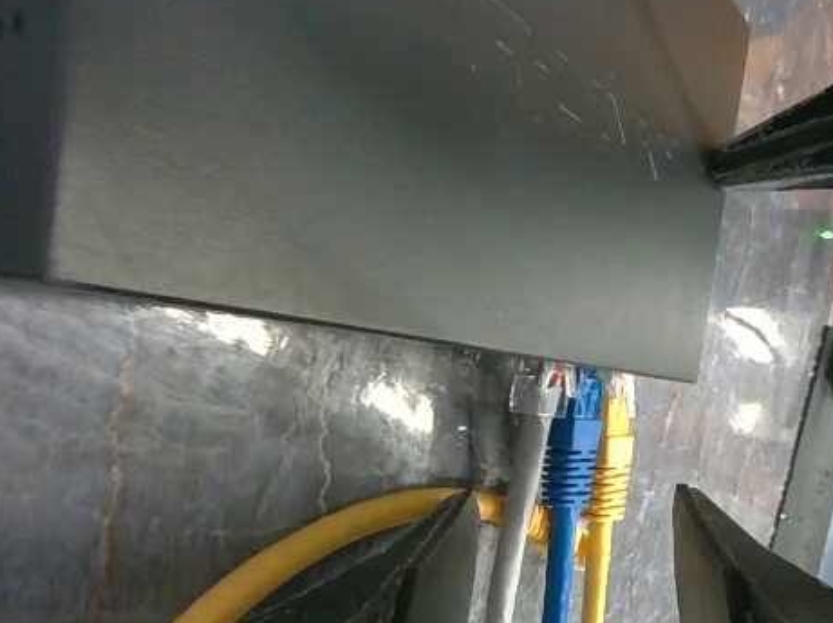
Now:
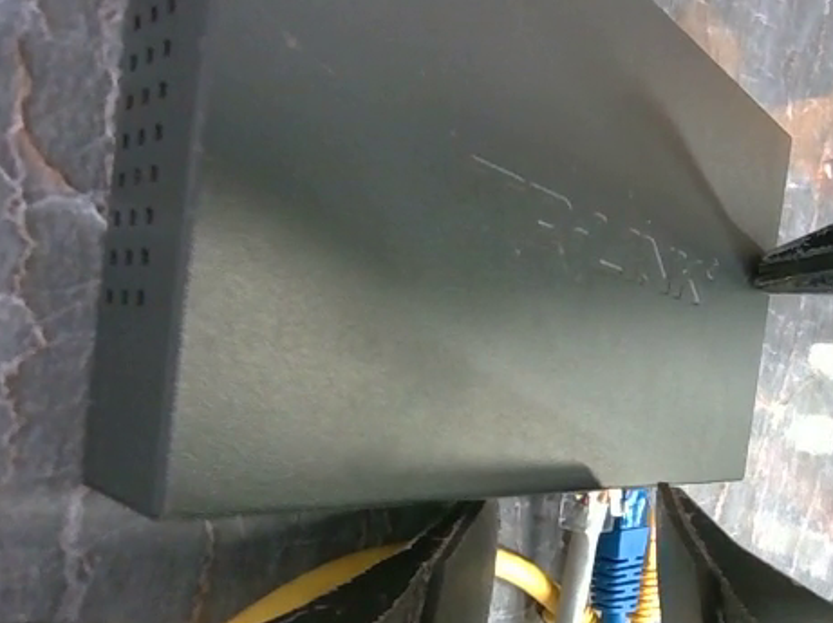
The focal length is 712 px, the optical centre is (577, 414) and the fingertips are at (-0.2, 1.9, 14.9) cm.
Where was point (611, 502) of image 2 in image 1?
[565, 386]
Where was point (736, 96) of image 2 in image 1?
out of view
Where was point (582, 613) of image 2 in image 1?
[533, 507]
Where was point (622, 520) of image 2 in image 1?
[575, 408]
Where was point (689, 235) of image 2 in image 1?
[650, 108]
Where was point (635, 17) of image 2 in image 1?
out of view
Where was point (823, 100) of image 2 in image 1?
[777, 16]
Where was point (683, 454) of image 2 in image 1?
[638, 345]
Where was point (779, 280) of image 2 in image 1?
[739, 170]
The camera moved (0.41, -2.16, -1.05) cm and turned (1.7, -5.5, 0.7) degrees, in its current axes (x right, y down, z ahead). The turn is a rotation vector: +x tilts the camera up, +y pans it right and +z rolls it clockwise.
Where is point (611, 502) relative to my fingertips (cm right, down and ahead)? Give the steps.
In image 1: (565, 386)
Lens distortion: small
Without the rotation = (565, 386) rotated by (-1.7, 5.5, -0.7) degrees = (633, 407)
Shift in y = 407 - 502 = -95 px
Pixels from centre = 407 - 414 = -7 px
Depth = (focal length * move down - pixels from centre * move ahead) / shift = (712 * (-2.16) - (-7) * (-1.05)) / (-95) = (-1537.92 - 7.35) / (-95) = -1545.27 / (-95) = 16.3 cm
Right of the camera = (x - centre x) * depth / focal length = (611 - 577) * 16.3 / 712 = 0.8 cm
Down from the camera = (y - centre y) * depth / focal length = (502 - 414) * 16.3 / 712 = 2.0 cm
From the fingertips = (right, down, depth) - fingertips = (0.8, 2.0, 16.3) - (-0.2, 1.9, 14.9) = (1.0, 0.1, 1.4) cm
Between the fingers? maybe
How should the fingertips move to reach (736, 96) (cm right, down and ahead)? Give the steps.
In image 1: out of view, so can't triangulate
Depth ≈ 17.2 cm
Right of the camera = (x - centre x) * depth / focal length = (736 - 577) * 17.2 / 712 = 3.8 cm
Down from the camera = (y - centre y) * depth / focal length = (96 - 414) * 17.2 / 712 = -7.7 cm
From the fingertips = (right, down, depth) - fingertips = (3.8, -7.7, 17.2) - (-0.2, 1.9, 14.9) = (4.0, -9.6, 2.3) cm
Between the fingers? no
